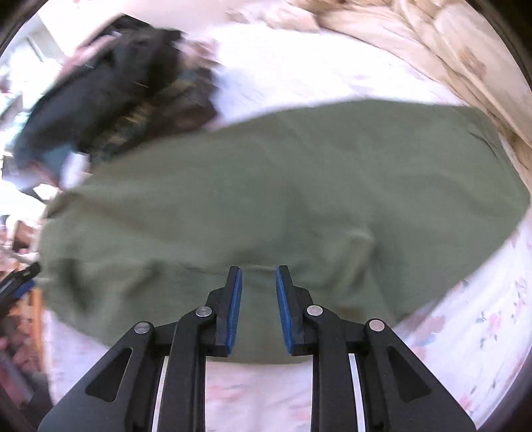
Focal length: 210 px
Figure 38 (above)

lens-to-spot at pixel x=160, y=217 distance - 7.5 inches
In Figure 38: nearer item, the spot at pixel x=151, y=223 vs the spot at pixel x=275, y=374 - The spot at pixel x=275, y=374
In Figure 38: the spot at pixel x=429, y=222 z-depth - 5.2 inches
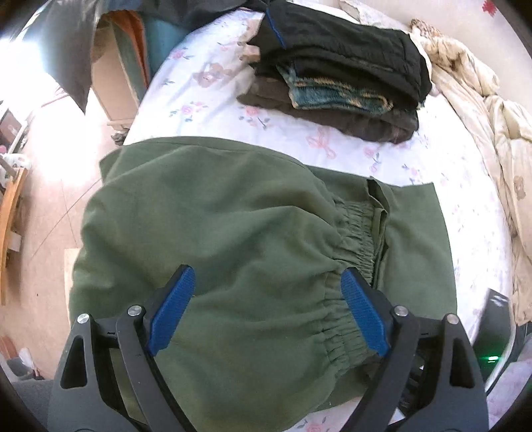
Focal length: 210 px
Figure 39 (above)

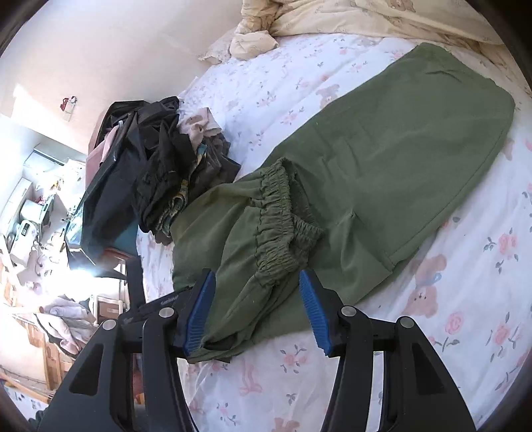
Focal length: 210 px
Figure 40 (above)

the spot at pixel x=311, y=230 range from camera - 9.2 inches
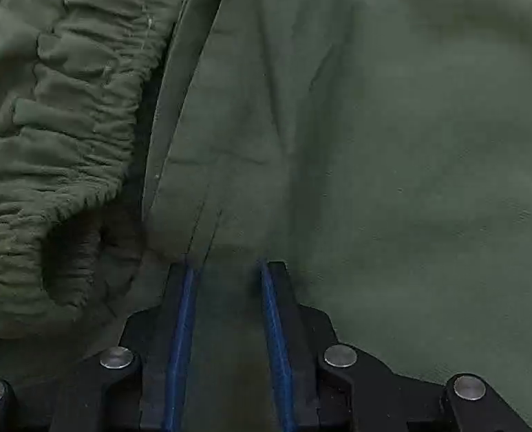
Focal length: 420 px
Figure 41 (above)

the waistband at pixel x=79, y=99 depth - 4.1 inches
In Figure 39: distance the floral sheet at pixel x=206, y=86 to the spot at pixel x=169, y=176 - 7.8 inches
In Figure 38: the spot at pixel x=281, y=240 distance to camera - 6.5 inches
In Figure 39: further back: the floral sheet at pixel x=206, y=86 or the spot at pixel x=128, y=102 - The spot at pixel x=128, y=102
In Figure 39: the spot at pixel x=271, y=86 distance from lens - 9.1 inches
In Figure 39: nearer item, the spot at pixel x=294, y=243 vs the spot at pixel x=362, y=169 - The spot at pixel x=294, y=243
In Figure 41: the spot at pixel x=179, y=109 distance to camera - 4.3 inches
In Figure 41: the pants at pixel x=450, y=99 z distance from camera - 4.1 inches
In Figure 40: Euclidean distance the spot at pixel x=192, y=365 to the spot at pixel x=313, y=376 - 10.0 inches
